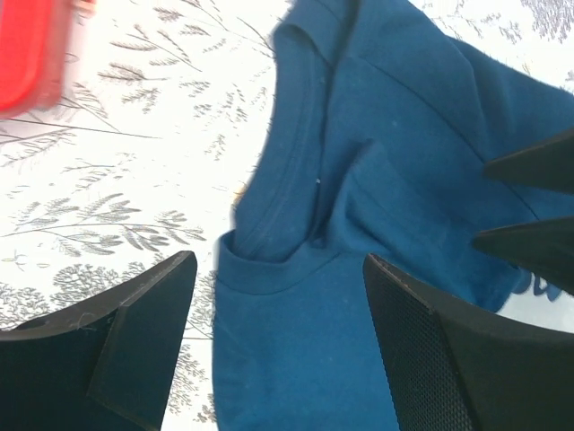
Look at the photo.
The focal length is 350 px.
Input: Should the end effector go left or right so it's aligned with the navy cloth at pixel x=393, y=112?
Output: Right.
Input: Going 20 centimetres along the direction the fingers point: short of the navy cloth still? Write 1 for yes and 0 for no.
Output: 0
